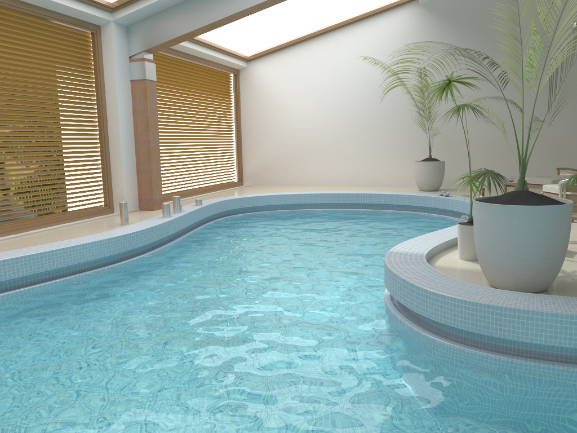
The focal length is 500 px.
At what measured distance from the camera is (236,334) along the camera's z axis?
3.60 meters

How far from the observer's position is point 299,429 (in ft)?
7.81

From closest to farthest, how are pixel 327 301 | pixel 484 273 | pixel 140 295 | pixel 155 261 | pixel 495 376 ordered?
pixel 495 376, pixel 484 273, pixel 327 301, pixel 140 295, pixel 155 261

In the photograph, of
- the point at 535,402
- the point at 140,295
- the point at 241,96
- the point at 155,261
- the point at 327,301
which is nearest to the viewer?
the point at 535,402

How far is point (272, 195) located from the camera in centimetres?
1004

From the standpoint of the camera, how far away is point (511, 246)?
11.3ft

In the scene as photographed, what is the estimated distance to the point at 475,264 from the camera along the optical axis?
4.42 meters

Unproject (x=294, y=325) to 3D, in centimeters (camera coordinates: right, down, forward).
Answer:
(4, 82, 374)

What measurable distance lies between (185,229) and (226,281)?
9.85 ft

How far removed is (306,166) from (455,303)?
9.69m

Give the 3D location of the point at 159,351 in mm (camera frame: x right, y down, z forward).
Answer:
(-861, 898, 3326)

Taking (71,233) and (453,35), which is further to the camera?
(453,35)

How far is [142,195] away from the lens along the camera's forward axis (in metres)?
8.60

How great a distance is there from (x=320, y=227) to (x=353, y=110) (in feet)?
16.6

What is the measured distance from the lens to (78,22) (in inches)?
295

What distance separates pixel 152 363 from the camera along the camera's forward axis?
10.3ft

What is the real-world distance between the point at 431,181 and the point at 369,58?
11.2 ft

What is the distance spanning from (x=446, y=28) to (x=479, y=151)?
9.43 feet

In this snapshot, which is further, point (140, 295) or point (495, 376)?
point (140, 295)

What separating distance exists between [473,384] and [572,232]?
152 inches

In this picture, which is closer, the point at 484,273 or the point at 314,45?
the point at 484,273

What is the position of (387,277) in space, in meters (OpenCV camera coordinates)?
(0.82, 0.50, 4.12)

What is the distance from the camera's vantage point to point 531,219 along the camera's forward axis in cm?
335
